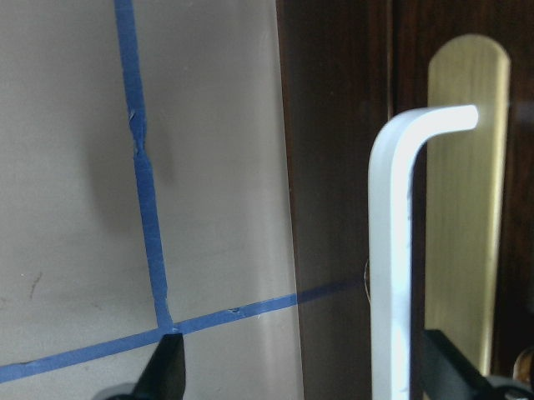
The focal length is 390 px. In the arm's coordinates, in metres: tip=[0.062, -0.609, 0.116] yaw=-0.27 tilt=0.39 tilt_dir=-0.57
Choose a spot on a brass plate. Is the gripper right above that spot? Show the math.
Brass plate: pixel (466, 209)
Going straight down, the gripper lands at: (224, 249)
Offset right in the image ≈ 0.043 m
Offset up in the image ≈ 0.060 m
Image right, in the arm's axes = (cos(yaw), sin(yaw)) = (cos(-0.27), sin(-0.27)) = (0.964, -0.267)
Image up, in the arm's axes = (-sin(yaw), cos(yaw)) = (0.267, 0.964)
Move = offset right * image right + offset up * image up = 0.043 * (0.964, -0.267) + 0.060 * (0.267, 0.964) = (0.057, 0.046) m
Target = tip + move = (0.062, -0.609) + (0.057, 0.046) = (0.119, -0.563) m
Length of the move = sqrt(0.057^2 + 0.046^2) = 0.073 m
Lined up (within 0.02 m)? 0.073 >= 0.02, so no
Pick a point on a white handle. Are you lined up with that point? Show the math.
White handle: pixel (393, 251)
Going straight down, the gripper lands at: (224, 249)
Offset right in the image ≈ 0.016 m
Offset up in the image ≈ 0.048 m
Image right, in the arm's axes = (cos(yaw), sin(yaw)) = (cos(-0.27), sin(-0.27)) = (0.964, -0.267)
Image up, in the arm's axes = (-sin(yaw), cos(yaw)) = (0.267, 0.964)
Move = offset right * image right + offset up * image up = 0.016 * (0.964, -0.267) + 0.048 * (0.267, 0.964) = (0.028, 0.042) m
Target = tip + move = (0.062, -0.609) + (0.028, 0.042) = (0.090, -0.567) m
Length of the move = sqrt(0.028^2 + 0.042^2) = 0.050 m
Lined up (within 0.02 m)? 0.050 >= 0.02, so no
